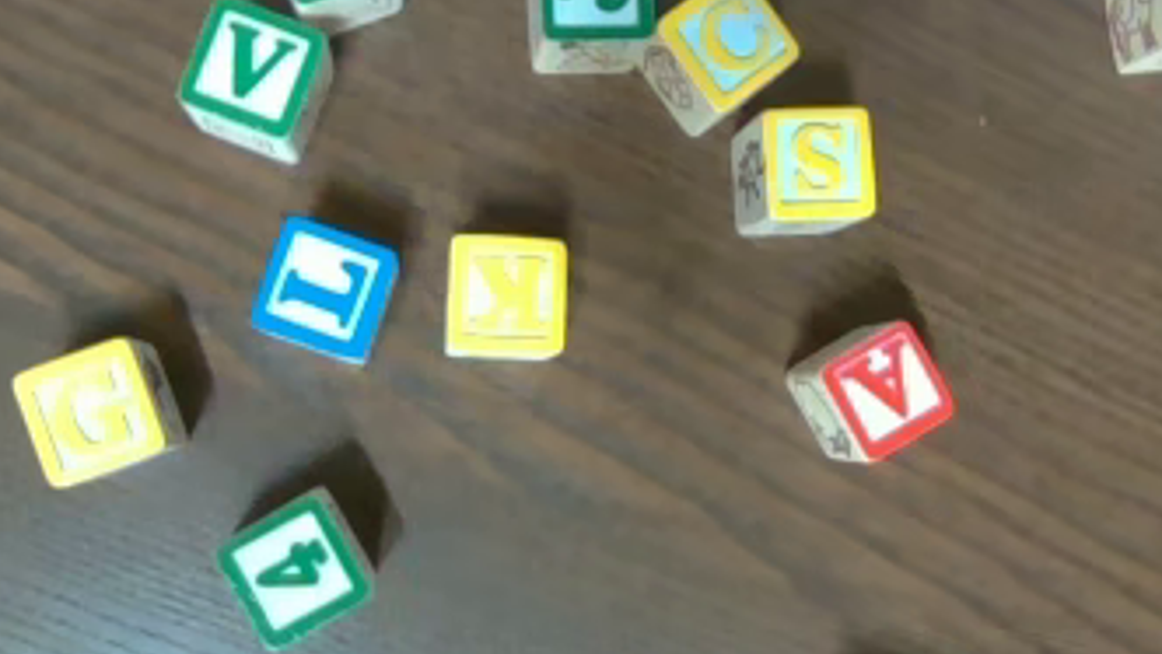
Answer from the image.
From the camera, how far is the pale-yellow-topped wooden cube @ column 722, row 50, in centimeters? Roughly 30.3 centimeters
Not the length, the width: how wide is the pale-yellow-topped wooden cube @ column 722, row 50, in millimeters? Roughly 38 millimeters
